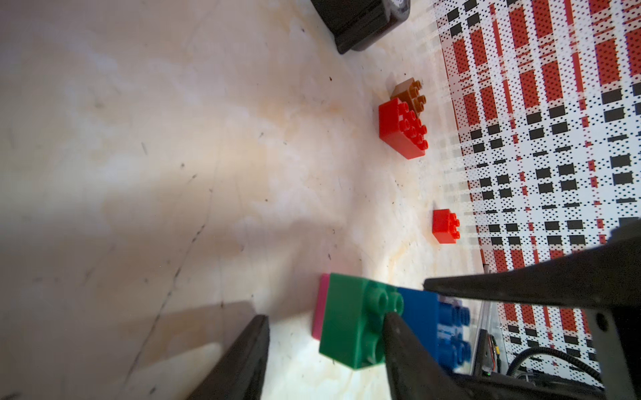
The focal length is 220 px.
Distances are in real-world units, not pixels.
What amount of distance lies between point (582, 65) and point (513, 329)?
0.572m

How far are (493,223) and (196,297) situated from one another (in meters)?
0.660

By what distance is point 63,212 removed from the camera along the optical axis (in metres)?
0.061

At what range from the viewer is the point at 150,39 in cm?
8.1

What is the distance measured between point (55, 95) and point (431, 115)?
384mm

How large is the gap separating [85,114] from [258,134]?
0.192 ft

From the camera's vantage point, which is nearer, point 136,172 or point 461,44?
point 136,172

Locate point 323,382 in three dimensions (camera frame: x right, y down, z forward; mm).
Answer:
(0, 94, 122)

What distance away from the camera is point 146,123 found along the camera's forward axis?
7.7 centimetres

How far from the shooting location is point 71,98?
6.5 centimetres

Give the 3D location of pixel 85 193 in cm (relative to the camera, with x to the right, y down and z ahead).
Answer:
(-6.8, -0.1, 6.4)

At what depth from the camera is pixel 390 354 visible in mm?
84

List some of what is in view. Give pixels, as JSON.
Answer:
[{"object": "pink block", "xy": [323, 308]}]

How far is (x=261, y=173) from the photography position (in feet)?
0.356

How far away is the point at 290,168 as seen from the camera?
122 millimetres

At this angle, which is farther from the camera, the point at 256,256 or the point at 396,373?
the point at 256,256

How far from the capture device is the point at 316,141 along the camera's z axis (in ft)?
0.462

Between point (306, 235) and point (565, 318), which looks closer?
point (306, 235)
